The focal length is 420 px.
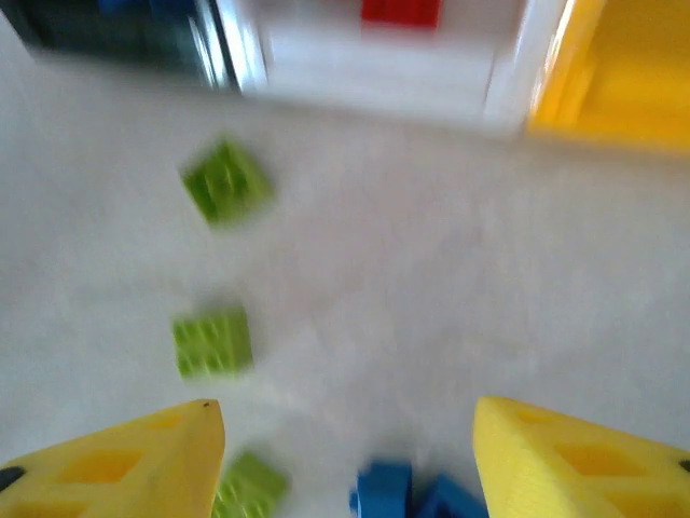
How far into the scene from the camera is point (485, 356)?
19.2 centimetres

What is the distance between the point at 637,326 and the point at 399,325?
100mm

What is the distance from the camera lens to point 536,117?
150 millimetres

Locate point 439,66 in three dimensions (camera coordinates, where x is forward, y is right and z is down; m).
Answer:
(0.152, 0.036, -0.070)

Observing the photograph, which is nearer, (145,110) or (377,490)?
(377,490)

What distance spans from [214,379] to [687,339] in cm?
22.0

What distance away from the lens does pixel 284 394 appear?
21.8 centimetres

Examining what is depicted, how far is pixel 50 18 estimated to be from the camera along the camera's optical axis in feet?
0.648

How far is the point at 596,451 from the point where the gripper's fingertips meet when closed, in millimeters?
47

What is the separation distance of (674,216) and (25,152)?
13.49 inches

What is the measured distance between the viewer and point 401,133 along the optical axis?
19.9 centimetres

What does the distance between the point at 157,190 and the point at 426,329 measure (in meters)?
0.161

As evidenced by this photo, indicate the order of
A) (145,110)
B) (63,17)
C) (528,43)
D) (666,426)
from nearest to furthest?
(528,43)
(666,426)
(63,17)
(145,110)

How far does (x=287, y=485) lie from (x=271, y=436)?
26 millimetres

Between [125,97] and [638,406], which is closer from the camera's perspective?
[638,406]

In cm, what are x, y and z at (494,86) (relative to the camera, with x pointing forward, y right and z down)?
(14.7, 5.4, -6.1)

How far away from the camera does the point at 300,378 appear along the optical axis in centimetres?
21.5

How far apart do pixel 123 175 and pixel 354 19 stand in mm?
150

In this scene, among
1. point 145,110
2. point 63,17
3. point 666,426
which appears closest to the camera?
point 666,426

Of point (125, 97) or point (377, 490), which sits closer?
point (377, 490)

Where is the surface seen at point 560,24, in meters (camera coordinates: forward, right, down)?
(0.126, 0.066, -0.071)

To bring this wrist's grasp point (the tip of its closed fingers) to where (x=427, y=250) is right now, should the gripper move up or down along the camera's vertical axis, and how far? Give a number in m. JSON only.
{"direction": "up", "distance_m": 0.040}

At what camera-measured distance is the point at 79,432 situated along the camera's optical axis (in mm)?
252

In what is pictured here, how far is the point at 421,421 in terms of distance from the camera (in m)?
0.200

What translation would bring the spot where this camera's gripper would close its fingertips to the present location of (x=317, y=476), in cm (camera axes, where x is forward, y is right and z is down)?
(12.2, -1.3, 7.5)

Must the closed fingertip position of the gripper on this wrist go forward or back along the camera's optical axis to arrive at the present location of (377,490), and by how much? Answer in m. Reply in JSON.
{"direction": "forward", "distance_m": 0.096}

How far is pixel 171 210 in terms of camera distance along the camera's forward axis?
0.757ft
